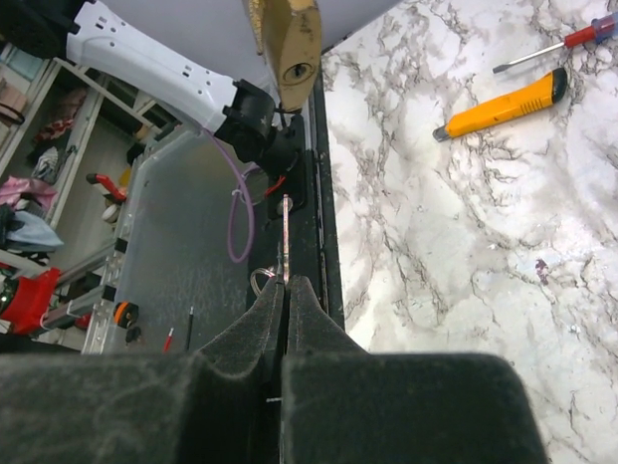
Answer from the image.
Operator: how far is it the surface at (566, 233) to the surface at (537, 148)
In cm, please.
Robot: 10.0
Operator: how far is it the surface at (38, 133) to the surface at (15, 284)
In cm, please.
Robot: 199.9
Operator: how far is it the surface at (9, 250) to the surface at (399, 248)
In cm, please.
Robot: 197.7
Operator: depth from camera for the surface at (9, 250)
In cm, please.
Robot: 176.2
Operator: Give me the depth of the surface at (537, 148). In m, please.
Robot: 0.397
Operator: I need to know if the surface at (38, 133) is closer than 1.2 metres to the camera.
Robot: no
